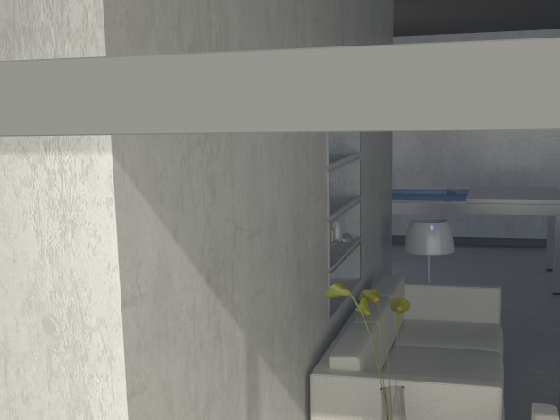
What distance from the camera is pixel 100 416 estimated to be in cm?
177

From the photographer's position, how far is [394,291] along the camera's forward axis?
4.60 meters

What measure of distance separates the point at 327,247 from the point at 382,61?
3386mm

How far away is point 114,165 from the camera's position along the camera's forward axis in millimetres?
1689

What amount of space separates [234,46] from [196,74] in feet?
6.56

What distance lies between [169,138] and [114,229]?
357 mm

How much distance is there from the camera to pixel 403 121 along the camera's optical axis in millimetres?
467

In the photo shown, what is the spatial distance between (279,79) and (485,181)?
30.6 feet

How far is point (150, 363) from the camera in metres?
1.87

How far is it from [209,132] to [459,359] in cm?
392

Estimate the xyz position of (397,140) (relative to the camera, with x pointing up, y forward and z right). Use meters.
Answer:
(0.84, 9.70, 1.42)

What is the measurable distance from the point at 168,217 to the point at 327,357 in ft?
6.04

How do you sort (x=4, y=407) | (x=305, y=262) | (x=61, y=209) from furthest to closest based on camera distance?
(x=305, y=262)
(x=4, y=407)
(x=61, y=209)

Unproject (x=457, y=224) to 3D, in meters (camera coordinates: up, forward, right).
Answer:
(-0.18, 9.63, 2.16)

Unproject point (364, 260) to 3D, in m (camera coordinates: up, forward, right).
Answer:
(-0.32, 4.95, 0.53)

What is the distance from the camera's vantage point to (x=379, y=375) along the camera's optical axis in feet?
11.0

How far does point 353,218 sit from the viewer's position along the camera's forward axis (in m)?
4.76

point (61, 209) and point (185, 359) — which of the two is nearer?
point (61, 209)

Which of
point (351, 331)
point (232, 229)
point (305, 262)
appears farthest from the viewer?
point (351, 331)

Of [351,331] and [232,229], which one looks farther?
[351,331]

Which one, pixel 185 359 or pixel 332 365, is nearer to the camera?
pixel 185 359

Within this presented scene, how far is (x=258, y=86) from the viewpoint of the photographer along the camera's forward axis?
49 centimetres

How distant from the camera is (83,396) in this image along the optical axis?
5.82 feet
